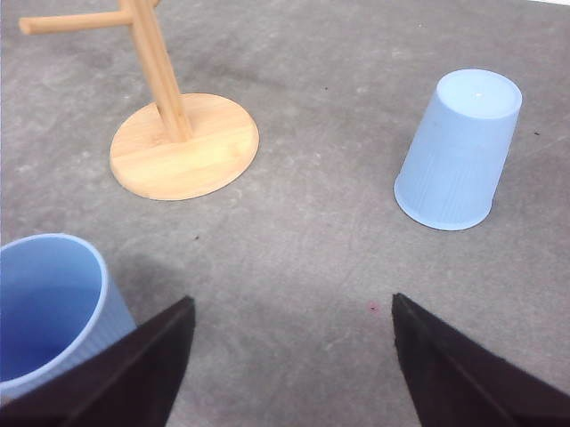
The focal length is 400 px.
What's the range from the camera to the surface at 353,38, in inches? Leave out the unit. 21.3
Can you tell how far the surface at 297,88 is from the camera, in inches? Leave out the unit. 18.9
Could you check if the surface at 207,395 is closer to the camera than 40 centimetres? Yes
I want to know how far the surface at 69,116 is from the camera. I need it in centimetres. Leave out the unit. 46.7
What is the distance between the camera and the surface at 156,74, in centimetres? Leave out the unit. 34.9
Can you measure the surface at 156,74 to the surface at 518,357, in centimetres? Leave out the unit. 35.6
